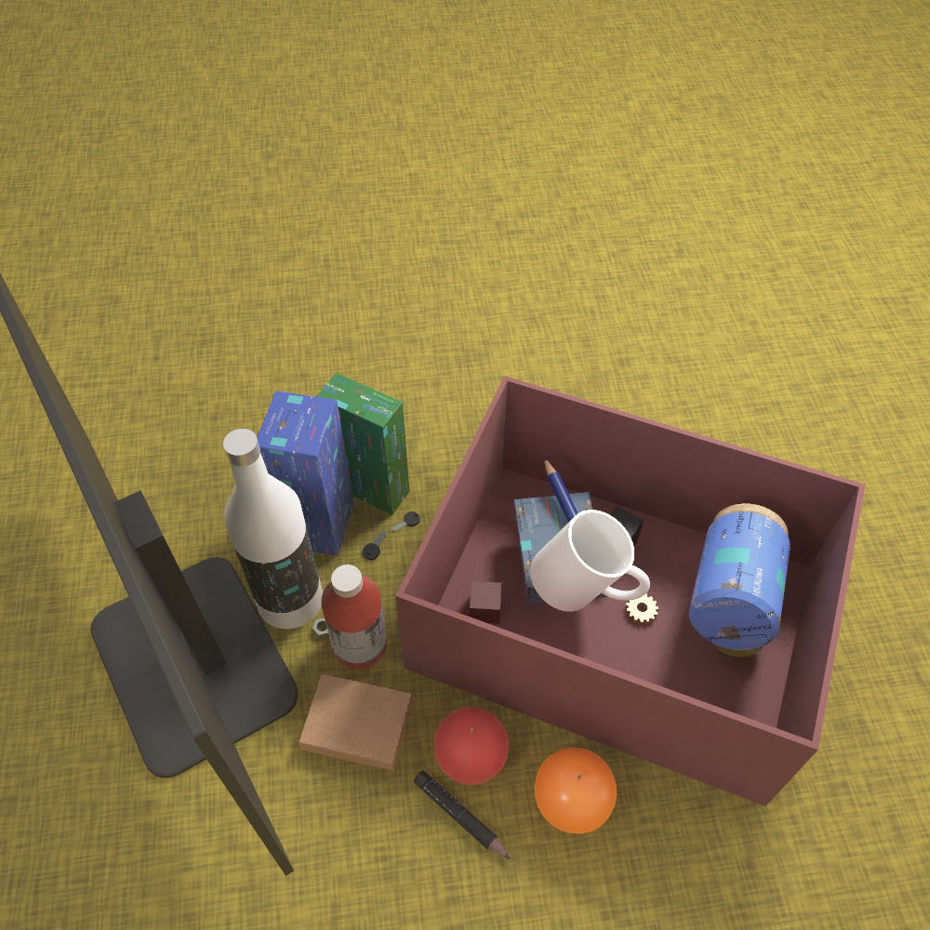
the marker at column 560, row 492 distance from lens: 1.041 meters.
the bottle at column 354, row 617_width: 0.058 meters.
